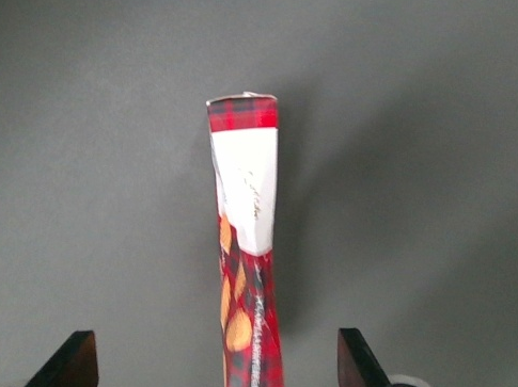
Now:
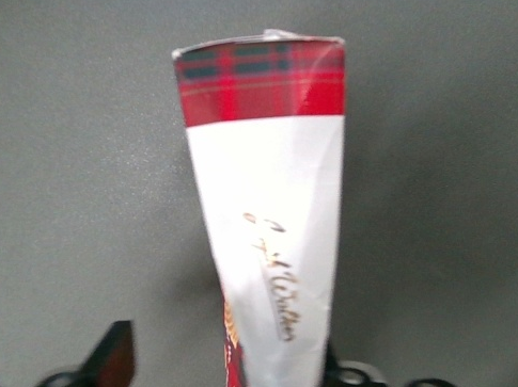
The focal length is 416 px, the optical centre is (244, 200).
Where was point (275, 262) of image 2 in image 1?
[250, 187]
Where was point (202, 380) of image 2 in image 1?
[207, 281]
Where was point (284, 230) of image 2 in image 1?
[253, 174]
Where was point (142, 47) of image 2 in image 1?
[170, 79]
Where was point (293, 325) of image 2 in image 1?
[257, 213]
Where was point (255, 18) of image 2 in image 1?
[237, 63]
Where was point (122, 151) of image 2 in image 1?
[158, 141]
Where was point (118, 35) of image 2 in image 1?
[156, 72]
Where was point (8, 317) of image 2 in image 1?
[86, 245]
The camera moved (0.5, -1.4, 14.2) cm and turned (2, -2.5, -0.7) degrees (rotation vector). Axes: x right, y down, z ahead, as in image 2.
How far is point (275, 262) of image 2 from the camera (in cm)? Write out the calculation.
Same point in image 1: (250, 187)
Lens distortion: small
With the camera's turn undone = (250, 187) rotated by (-2, 2.5, 0.7) degrees = (268, 202)
Shift in y = 202 - 262 = -60 px
Pixels from centre = 202 - 200 = 2 px
Depth = (focal length · move down - pixels from centre · move ahead) / shift = (416 · (-1.4) - 2 · 14.2) / (-60) = (-582.4 - 28.4) / (-60) = -610.8 / (-60) = 10.2 cm
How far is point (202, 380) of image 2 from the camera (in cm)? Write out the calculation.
Same point in image 1: (207, 281)
Lens distortion: small
With the camera's turn undone = (207, 281) rotated by (-2, 2.5, 0.7) degrees = (224, 296)
Shift in y = 296 - 380 = -84 px
Pixels from centre = 296 - 200 = 96 px
Depth = (focal length · move down - pixels from centre · move ahead) / shift = (416 · (-1.4) - 96 · 14.2) / (-84) = (-582.4 - 1363.2) / (-84) = -1945.6 / (-84) = 23.2 cm
